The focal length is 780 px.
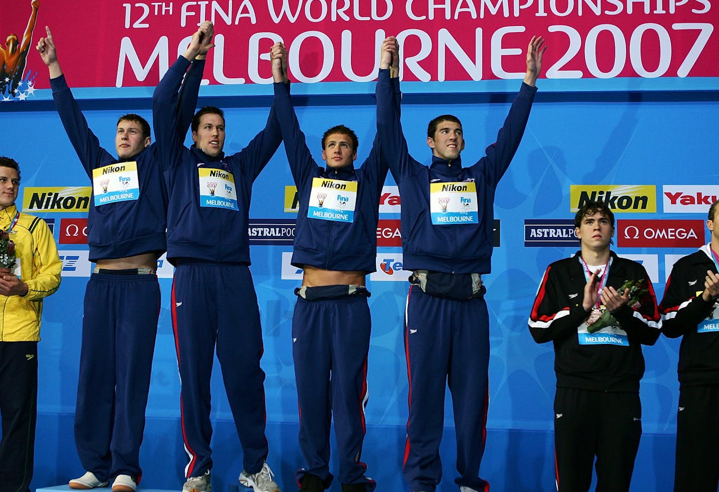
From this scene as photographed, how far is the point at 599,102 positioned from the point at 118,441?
139 inches

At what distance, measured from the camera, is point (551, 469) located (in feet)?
15.4

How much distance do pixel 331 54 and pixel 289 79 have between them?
1.07 feet

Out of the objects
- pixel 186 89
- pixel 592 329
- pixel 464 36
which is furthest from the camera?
pixel 464 36

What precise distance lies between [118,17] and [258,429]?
3159 mm

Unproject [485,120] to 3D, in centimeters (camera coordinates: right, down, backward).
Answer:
(82, -82, -506)

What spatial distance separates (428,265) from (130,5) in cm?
310

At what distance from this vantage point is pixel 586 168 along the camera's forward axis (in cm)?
497

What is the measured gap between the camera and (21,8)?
548cm

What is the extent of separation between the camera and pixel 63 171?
17.7ft

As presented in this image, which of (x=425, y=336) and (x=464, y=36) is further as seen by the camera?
(x=464, y=36)

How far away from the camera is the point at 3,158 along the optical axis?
431cm

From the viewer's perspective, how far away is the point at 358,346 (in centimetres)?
364

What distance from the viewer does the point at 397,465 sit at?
4837 millimetres

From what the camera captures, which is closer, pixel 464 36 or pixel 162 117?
pixel 162 117

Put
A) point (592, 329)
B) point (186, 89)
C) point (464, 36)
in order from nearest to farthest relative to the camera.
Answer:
point (592, 329)
point (186, 89)
point (464, 36)

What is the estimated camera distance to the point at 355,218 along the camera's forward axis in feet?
12.5

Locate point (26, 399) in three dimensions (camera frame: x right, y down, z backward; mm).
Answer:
(-1728, 799, -4011)

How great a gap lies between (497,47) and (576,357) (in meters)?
2.36

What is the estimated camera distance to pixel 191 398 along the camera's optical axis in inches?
145

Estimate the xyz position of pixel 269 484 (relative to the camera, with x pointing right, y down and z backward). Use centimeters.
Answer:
(-43, 112, -364)

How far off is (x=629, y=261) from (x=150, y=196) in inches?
94.0
